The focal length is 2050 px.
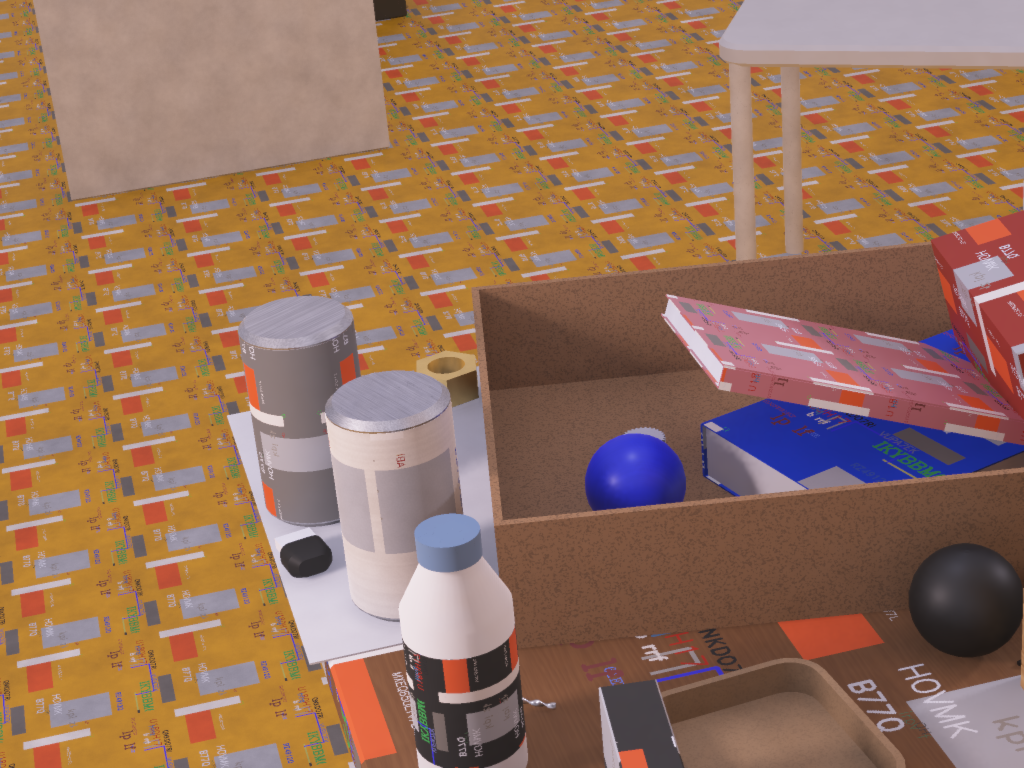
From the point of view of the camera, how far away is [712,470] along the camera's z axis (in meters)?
1.202

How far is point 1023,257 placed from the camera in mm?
1171

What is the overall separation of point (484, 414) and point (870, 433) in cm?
22.0

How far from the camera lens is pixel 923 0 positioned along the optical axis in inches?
108.86

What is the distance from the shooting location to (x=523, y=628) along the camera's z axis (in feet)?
3.493

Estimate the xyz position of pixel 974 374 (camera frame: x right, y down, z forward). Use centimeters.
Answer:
(27.0, -0.6, 120.0)

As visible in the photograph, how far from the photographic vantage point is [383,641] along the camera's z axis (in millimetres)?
1086

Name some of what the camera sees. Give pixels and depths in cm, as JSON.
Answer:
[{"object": "ball", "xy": [966, 600], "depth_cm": 99.8}]

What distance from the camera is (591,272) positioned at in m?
3.192

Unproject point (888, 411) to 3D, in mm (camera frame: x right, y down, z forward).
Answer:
(201, 15, 1094)

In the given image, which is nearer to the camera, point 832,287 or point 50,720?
point 832,287

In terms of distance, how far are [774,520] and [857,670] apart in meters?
0.085

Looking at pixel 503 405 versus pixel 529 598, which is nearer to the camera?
pixel 529 598

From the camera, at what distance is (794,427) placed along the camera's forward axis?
117.9cm

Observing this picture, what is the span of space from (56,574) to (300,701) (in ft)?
1.467

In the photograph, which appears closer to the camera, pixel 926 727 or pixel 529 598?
pixel 926 727

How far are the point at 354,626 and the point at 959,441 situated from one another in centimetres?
35.2

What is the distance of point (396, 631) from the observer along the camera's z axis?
3.589ft
